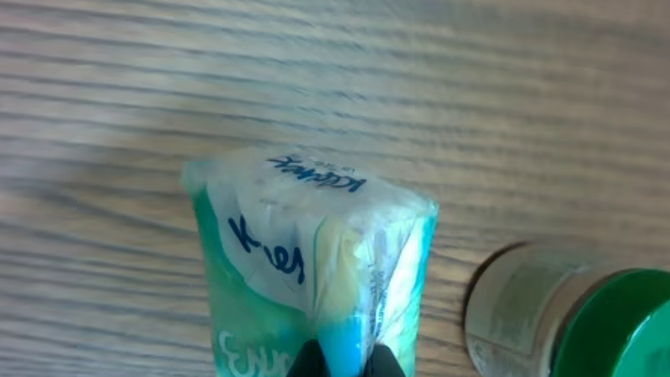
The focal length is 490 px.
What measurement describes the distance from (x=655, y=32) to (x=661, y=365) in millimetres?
166

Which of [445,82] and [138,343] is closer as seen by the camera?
[138,343]

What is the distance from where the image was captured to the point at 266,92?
18.4cm

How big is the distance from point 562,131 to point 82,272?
200 millimetres

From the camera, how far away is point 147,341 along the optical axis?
0.587ft

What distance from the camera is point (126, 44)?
0.569 feet

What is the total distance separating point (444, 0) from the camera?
198 mm

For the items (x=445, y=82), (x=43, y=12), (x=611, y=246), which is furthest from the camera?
(x=611, y=246)

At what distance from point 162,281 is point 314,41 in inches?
4.13

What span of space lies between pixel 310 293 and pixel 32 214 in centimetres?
12.4

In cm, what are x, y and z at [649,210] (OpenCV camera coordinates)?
(15.1, 1.1, 22.5)

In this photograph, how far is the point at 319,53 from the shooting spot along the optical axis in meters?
0.188

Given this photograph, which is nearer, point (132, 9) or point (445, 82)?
point (132, 9)

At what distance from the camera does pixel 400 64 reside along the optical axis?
0.195 m

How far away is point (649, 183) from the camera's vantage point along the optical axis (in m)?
0.225

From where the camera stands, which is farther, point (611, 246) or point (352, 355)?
point (611, 246)

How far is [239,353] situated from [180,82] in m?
0.105

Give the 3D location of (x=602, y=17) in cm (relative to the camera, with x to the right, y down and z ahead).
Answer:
(12.2, -7.8, 21.5)

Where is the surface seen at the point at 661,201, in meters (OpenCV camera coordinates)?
(0.158, 0.006, 0.227)

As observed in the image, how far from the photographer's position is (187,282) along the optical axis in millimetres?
181

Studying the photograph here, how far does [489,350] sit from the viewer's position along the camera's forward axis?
0.180 metres

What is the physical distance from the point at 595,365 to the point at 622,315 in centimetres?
1.6

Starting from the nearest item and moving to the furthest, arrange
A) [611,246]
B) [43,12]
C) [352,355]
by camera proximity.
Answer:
1. [352,355]
2. [43,12]
3. [611,246]
